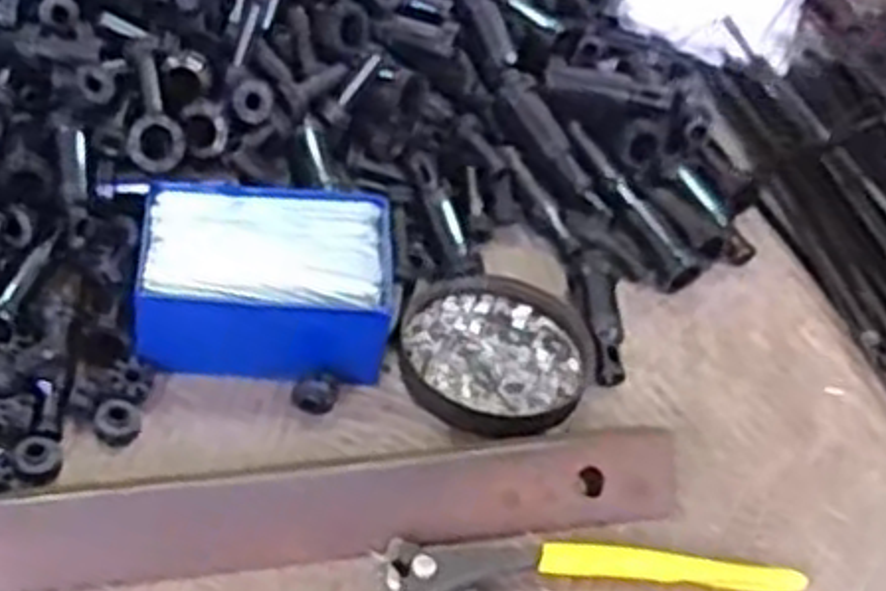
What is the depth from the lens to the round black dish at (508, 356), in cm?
56.8
